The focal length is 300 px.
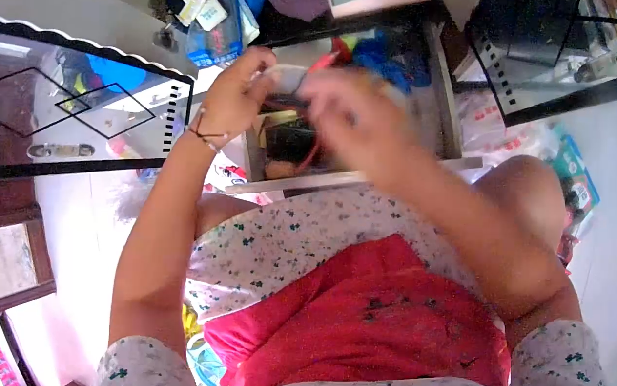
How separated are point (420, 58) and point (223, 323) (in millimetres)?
578

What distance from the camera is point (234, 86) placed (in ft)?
0.97

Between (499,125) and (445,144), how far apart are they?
17.1 cm

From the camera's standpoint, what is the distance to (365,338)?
28.4cm

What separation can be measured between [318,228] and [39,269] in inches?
60.85

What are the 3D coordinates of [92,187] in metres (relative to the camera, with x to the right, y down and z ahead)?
(-0.839, -0.013, 0.956)

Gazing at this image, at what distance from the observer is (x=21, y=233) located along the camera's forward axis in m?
0.96

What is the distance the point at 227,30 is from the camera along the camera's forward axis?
14.96 inches

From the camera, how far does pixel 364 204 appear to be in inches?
19.19

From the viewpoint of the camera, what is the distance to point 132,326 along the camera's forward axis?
0.25m

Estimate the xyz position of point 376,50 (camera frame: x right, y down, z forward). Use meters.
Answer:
(0.141, -0.276, 0.534)

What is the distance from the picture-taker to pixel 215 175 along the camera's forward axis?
0.69 meters

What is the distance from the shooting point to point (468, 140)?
614mm

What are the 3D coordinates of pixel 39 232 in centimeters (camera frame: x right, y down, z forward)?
(-137.6, 22.9, 107.9)

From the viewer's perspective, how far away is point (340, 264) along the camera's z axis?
0.40m
